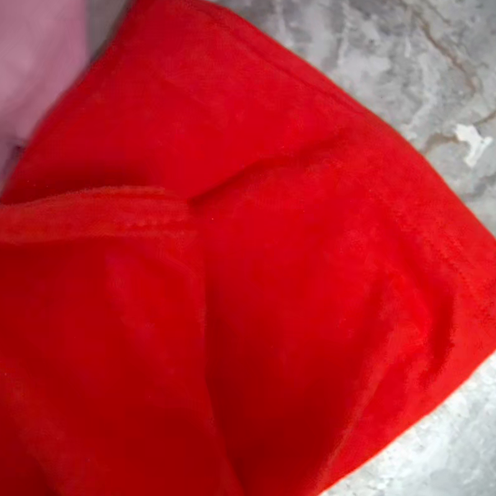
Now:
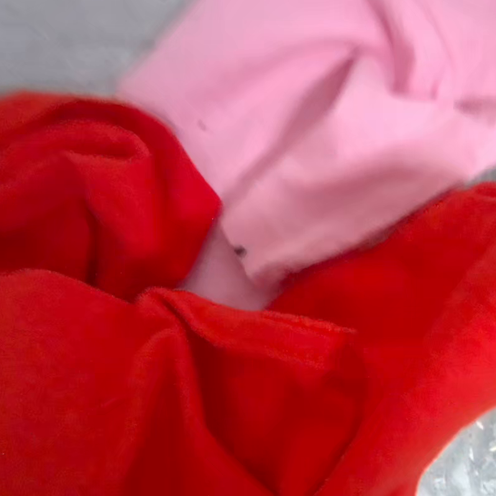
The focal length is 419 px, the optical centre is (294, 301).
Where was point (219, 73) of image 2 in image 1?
out of view
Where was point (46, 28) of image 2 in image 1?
out of view
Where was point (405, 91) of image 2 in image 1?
out of view
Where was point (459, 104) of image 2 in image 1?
out of view
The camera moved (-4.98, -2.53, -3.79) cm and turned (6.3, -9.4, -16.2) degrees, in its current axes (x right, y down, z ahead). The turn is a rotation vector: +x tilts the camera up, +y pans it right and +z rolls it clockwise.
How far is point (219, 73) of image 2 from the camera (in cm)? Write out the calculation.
In image 1: out of view, so can't triangulate
Depth: about 16.3 cm
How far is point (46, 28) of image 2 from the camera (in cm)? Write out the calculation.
In image 1: out of view, so can't triangulate
Depth: about 20.0 cm
